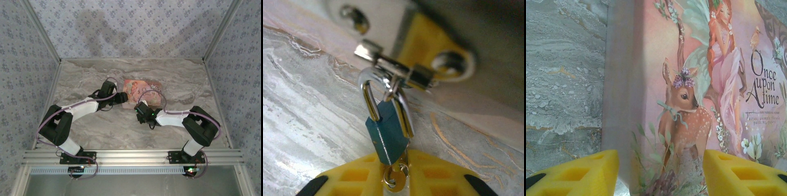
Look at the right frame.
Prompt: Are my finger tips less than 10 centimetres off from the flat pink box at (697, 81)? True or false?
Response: True.

